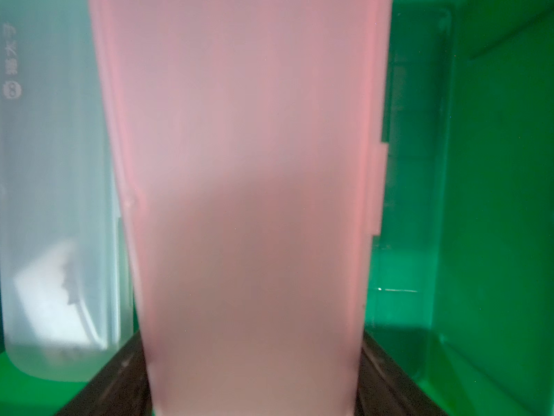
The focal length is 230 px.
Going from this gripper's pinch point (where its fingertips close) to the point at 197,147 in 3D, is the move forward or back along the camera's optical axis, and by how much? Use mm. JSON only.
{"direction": "back", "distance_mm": 27}

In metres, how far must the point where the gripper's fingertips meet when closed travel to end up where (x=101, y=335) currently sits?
0.115

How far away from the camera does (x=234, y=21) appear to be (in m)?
0.063

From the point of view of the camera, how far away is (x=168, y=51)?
0.063 metres

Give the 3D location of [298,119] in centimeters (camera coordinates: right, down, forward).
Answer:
(0.6, -2.5, 7.1)

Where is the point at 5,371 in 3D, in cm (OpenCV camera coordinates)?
(-16.9, 9.5, 13.1)

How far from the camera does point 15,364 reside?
138mm

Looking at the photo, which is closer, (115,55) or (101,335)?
(115,55)

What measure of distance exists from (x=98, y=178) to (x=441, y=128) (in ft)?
0.675

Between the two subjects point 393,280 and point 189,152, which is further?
point 393,280

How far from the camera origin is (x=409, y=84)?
0.471 feet

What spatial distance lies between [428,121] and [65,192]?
0.220 meters

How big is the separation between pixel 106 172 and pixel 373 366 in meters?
0.159

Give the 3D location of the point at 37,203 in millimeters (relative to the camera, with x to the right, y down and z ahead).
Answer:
(-145, -2, 129)

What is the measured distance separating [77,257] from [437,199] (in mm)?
221

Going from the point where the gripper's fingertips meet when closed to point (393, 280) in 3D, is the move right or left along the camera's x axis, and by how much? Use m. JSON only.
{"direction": "right", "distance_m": 0.080}

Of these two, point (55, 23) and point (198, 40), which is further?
point (55, 23)

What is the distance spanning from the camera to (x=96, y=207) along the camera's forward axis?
132 mm

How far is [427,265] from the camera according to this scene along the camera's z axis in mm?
152

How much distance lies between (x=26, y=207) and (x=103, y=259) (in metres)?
0.055

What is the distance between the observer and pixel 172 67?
6.4 cm

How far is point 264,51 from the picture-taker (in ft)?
0.216

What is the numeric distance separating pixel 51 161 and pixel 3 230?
5.1cm

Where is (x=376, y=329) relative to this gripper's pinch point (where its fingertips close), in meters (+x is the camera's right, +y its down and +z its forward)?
(0.070, 0.022, 0.060)

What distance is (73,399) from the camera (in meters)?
0.060
